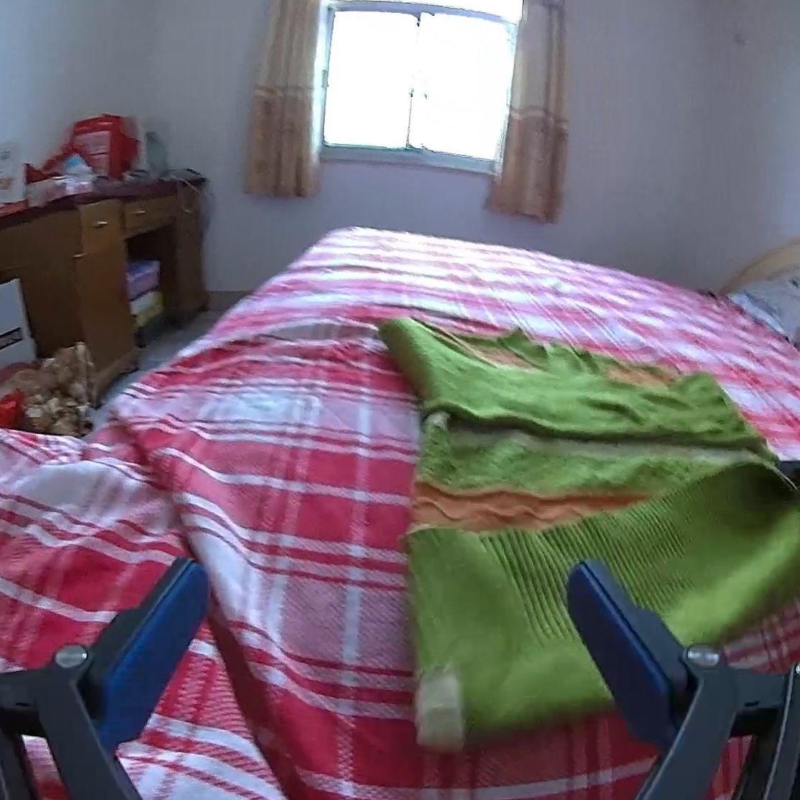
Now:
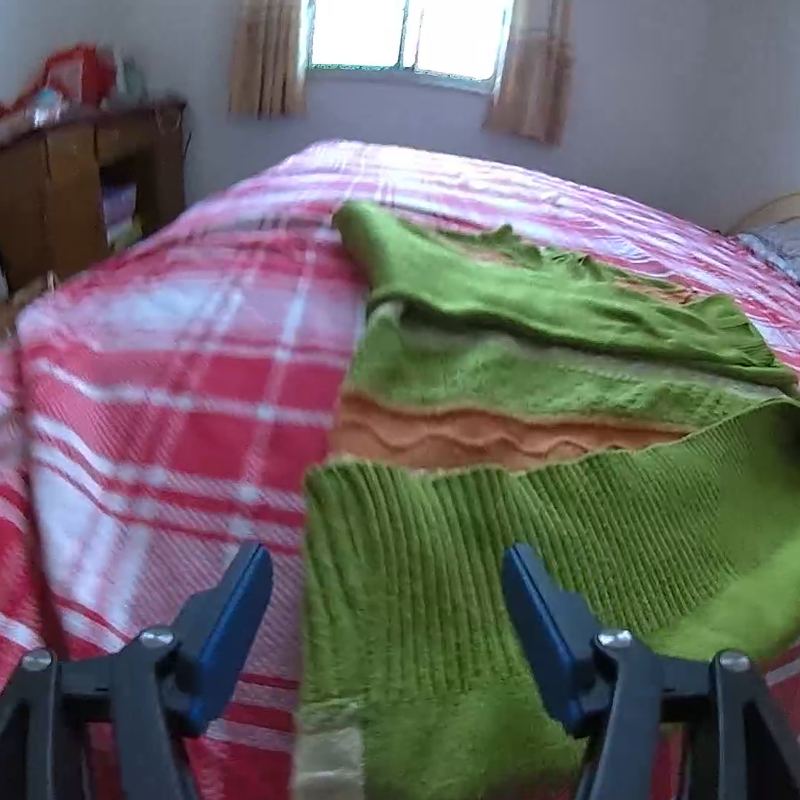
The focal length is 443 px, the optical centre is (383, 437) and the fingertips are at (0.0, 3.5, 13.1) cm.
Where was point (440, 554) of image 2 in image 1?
[492, 582]
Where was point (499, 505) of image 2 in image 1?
[525, 552]
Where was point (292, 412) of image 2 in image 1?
[379, 495]
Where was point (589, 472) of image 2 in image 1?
[584, 529]
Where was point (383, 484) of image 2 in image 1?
[450, 541]
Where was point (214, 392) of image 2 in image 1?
[317, 479]
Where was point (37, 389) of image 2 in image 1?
[176, 472]
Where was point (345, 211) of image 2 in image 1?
[390, 326]
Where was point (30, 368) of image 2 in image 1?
[161, 454]
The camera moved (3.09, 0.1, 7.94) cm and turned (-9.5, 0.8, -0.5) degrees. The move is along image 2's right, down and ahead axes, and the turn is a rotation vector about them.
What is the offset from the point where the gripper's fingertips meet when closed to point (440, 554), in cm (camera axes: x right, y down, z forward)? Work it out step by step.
In image 1: (492, 582)
Lens distortion: too large to triangulate
Depth by eye ~ 13.0 cm
Right of the camera = (x - centre x) * depth / focal length = (440 - 383) * 13.0 / 443 = 1.7 cm
Down from the camera = (y - centre y) * depth / focal length = (554 - 437) * 13.0 / 443 = 3.4 cm
Offset = (right, down, depth) - fingertips = (1.7, 3.4, 13.0) - (0.0, 3.5, 13.1) = (1.7, -0.1, -0.1) cm
Would closing now pinch that exact spot? yes
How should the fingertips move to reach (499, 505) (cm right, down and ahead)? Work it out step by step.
In image 1: (525, 552)
Lens distortion: too large to triangulate
Depth by eye ~ 14.7 cm
Right of the camera ~ 4.0 cm
Down from the camera ~ 2.3 cm
Offset = (right, down, depth) - fingertips = (4.0, 2.3, 14.7) - (0.0, 3.5, 13.1) = (4.0, -1.2, 1.6) cm
Would closing now pinch that exact spot? no
